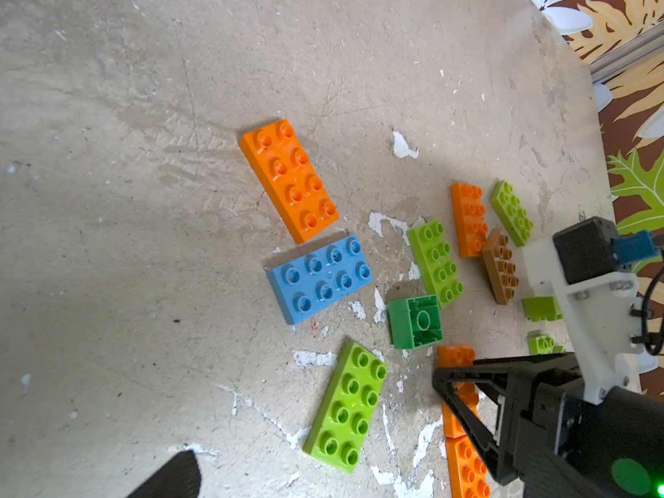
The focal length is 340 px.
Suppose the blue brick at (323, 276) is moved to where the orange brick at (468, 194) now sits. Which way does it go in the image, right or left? right
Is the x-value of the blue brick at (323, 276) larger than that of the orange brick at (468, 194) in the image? no
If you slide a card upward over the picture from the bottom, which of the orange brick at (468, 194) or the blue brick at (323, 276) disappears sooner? the blue brick
